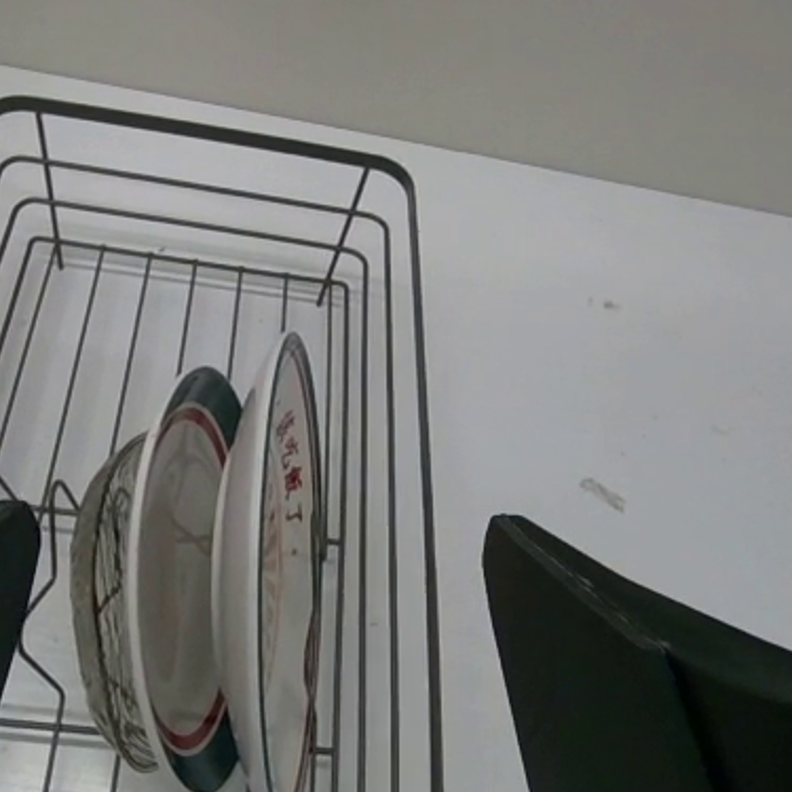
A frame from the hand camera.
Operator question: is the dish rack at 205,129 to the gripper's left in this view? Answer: yes
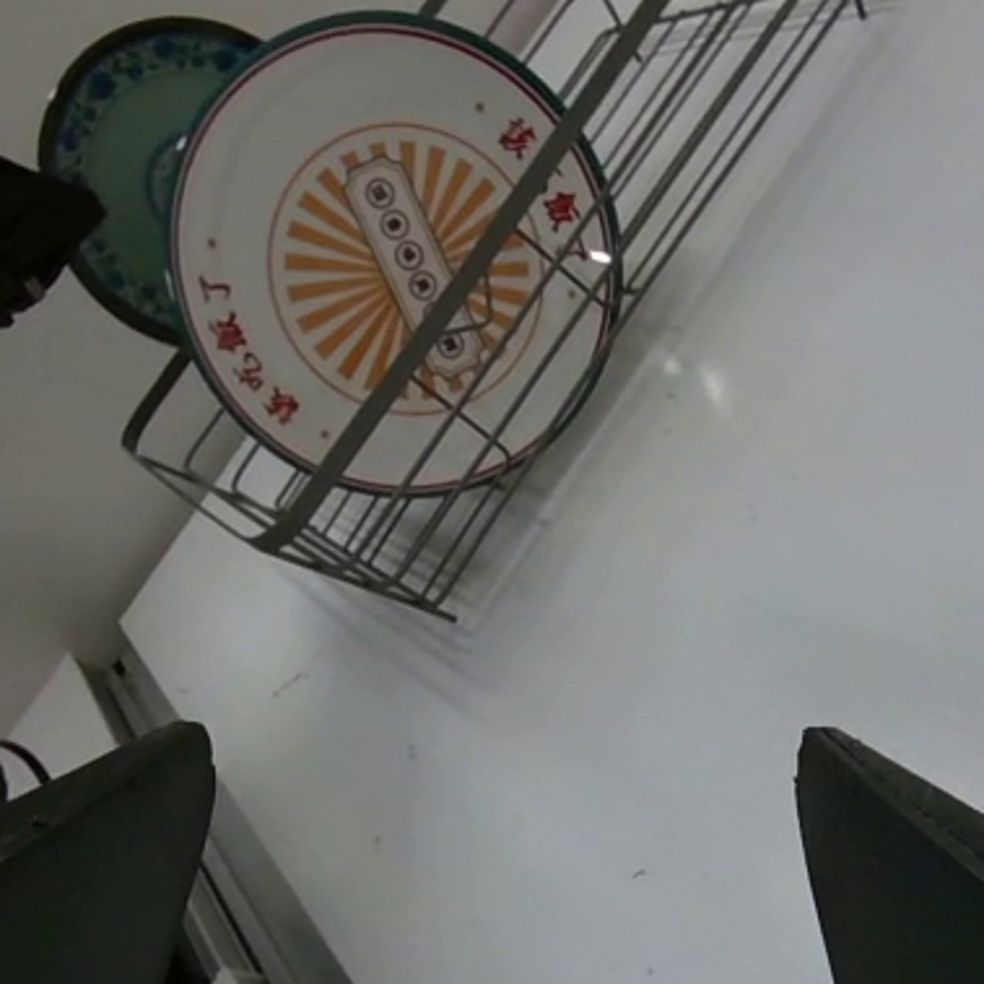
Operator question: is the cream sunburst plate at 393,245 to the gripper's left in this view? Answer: yes
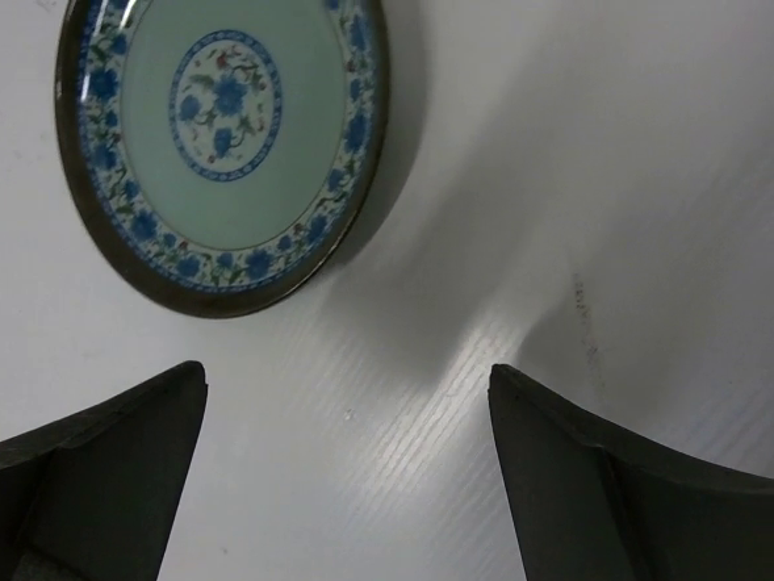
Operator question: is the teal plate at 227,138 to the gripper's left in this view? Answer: yes
